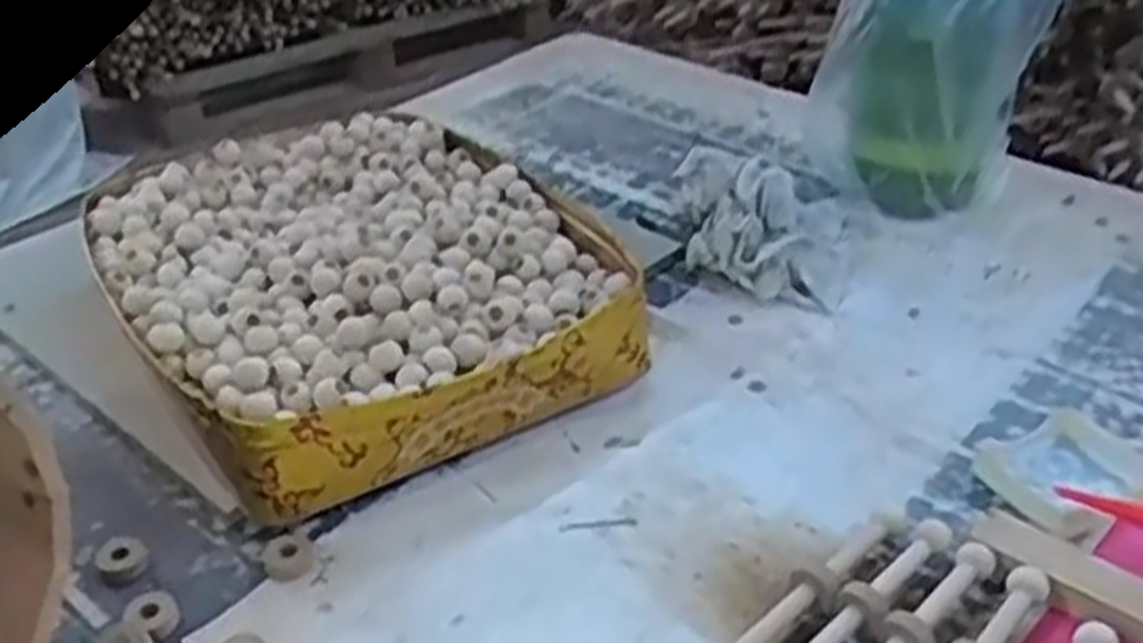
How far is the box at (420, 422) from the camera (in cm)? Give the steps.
Edges: (122, 333), (644, 274)
Physical size ≈ 35.4 cm
Size in pixels = √((644 - 122)² + (333 - 274)²) = 525 px
Focal length ≈ 1180 px
Distance = focal length · physical size / size in pixels = 1180 · 35.4 / 525 = 79.6 cm
